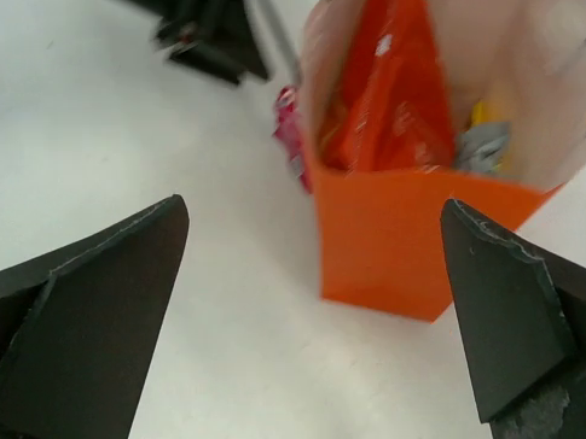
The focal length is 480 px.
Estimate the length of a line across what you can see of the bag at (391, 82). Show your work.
Real span ≈ 17.7 cm
Opposite edges: (313, 9), (530, 214)
Apparent span = sqrt((530 - 313)^2 + (214 - 9)^2) = 299 px
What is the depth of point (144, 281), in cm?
11.6
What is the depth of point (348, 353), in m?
0.440
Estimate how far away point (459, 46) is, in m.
0.385
